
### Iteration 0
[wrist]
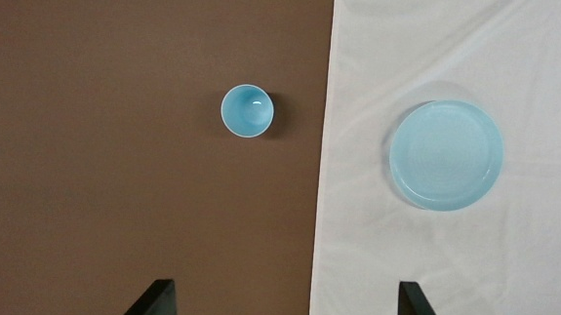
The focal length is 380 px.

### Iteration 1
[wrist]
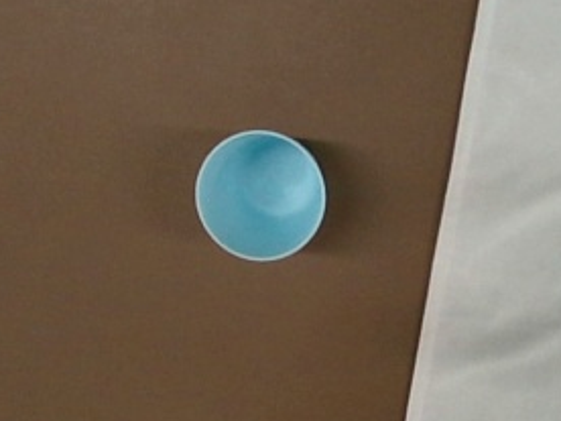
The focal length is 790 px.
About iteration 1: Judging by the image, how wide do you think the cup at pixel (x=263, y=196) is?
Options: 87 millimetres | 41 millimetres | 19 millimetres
87 millimetres
